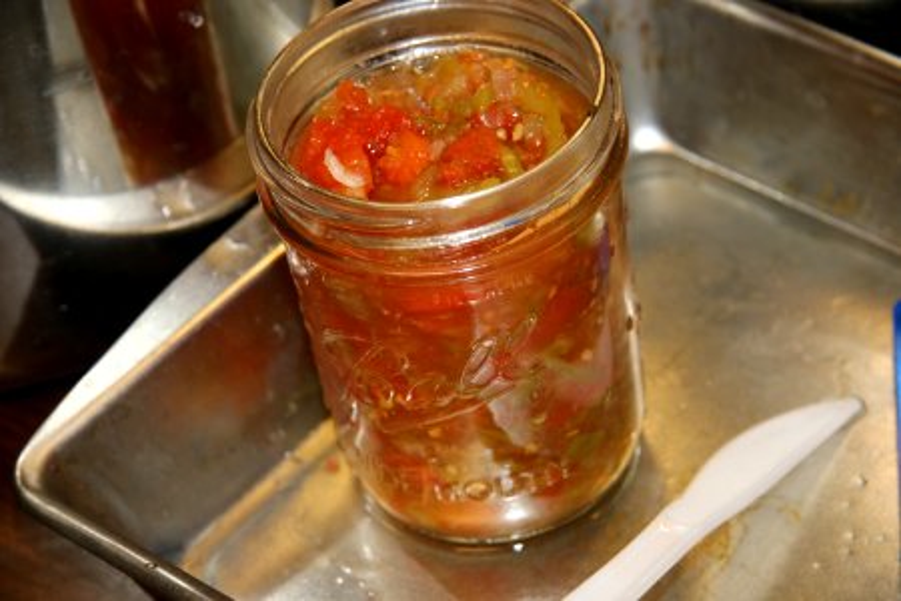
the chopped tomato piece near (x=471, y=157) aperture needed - 11 millimetres
